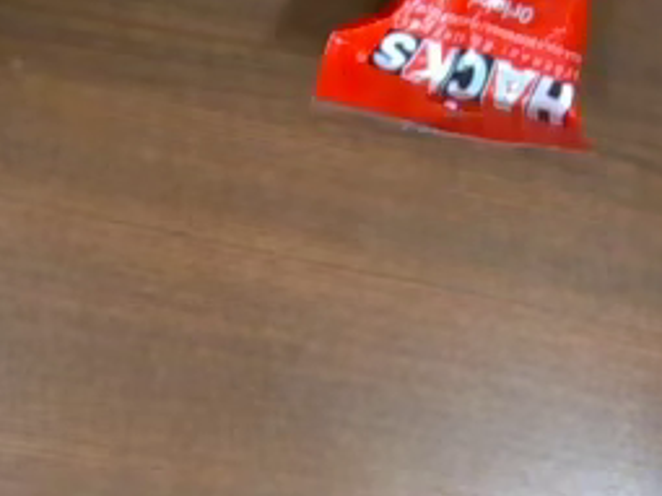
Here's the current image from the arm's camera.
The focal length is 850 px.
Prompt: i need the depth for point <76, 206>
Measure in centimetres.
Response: 36.4 centimetres

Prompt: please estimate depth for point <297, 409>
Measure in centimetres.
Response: 38.5 centimetres

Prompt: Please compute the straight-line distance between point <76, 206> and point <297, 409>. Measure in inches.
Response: 5.3 inches

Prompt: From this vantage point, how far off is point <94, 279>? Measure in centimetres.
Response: 36.8 centimetres

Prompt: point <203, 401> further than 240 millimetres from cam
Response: Yes

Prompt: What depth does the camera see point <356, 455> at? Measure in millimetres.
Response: 391 millimetres

